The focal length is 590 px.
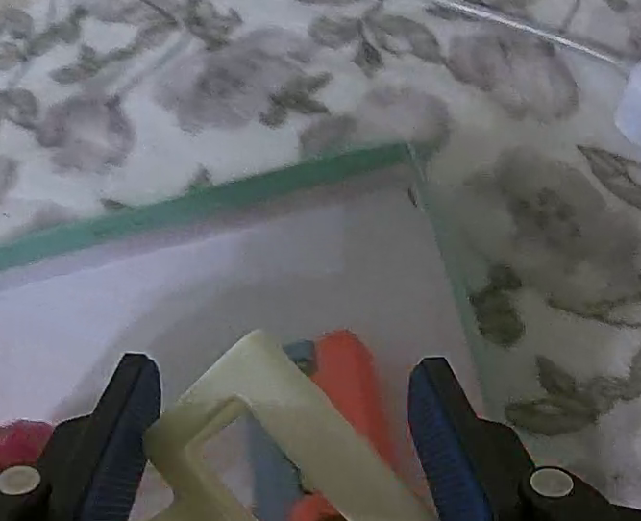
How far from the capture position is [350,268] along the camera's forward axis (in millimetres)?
220

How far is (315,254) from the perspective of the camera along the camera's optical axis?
0.734ft

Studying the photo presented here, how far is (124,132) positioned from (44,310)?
0.095m

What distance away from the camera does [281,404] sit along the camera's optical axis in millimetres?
98

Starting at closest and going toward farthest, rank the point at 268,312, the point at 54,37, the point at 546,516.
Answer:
the point at 546,516 → the point at 268,312 → the point at 54,37

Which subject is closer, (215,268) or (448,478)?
(448,478)

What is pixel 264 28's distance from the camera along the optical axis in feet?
0.926

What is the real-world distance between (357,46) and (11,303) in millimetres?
199

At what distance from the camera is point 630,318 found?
19.7cm

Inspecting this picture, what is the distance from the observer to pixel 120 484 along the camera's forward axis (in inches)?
3.50

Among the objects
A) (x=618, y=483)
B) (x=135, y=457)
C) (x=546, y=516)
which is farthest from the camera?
(x=618, y=483)

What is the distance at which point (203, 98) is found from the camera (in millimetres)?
268

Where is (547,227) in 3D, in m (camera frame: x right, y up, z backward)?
(0.088, 0.012, -0.217)

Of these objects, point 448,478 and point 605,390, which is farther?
point 605,390

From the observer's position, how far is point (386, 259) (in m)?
0.219

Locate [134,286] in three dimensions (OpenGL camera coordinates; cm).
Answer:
(-7.4, -1.1, -22.9)

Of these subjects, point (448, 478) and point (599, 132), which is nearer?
point (448, 478)

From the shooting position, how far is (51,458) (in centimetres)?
8.2

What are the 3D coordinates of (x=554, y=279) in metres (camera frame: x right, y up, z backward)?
(0.087, -0.008, -0.208)

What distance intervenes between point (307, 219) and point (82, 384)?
11.0 centimetres

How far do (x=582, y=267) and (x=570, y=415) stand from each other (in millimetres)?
56

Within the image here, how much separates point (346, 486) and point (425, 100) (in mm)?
190

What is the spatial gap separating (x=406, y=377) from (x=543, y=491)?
12.5cm
